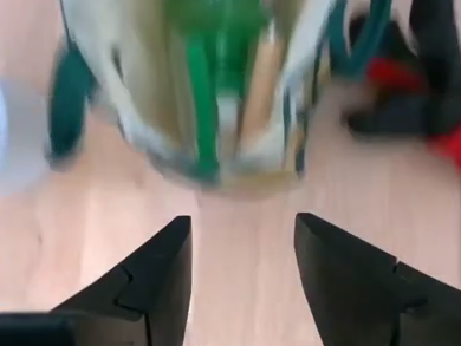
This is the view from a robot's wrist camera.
left or right from the jaws to the white pot at (0,157) - left
forward TCP travel left to the white pot at (0,157) - 5.7 inches
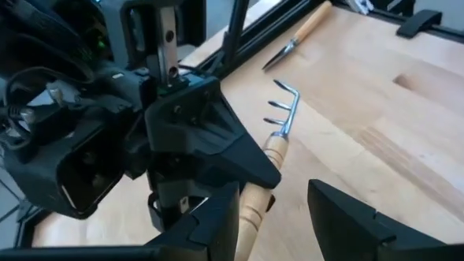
forward TCP travel left to the fork at (271,146) - 2.4 inches
